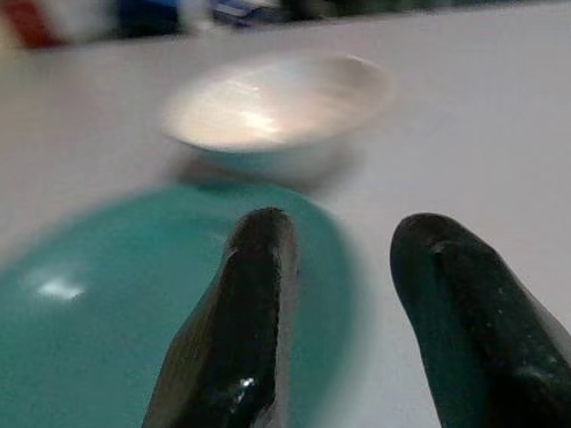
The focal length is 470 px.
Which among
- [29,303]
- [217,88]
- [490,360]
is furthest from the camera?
[217,88]

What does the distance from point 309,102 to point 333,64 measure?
0.110ft

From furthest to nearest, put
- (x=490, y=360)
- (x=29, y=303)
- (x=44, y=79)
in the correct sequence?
(x=44, y=79), (x=29, y=303), (x=490, y=360)

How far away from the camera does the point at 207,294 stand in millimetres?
72

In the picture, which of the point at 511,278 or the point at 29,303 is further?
the point at 29,303

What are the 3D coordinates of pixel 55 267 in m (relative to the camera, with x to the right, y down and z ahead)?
(-0.125, 0.029, 0.263)

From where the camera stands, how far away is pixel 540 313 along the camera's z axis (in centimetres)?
6.5

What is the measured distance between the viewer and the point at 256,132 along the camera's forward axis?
0.341 m

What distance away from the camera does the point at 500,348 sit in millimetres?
59

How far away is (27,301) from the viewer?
24.7cm

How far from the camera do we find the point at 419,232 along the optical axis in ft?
0.290

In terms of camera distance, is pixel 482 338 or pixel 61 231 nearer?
pixel 482 338

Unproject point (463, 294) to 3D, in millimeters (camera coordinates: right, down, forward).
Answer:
(26, 12, 68)

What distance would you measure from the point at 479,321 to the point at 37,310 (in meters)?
0.238

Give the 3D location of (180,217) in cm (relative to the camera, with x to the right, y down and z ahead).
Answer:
(-6.0, 0.2, 27.1)

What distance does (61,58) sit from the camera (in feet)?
2.575

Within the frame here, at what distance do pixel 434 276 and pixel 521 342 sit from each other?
0.061 ft

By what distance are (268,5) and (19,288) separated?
0.679 m

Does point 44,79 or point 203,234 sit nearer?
point 203,234

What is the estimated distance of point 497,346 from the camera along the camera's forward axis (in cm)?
6.0

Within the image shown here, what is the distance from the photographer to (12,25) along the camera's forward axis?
907 millimetres

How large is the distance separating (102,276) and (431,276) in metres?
0.220

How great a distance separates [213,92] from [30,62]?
605 mm
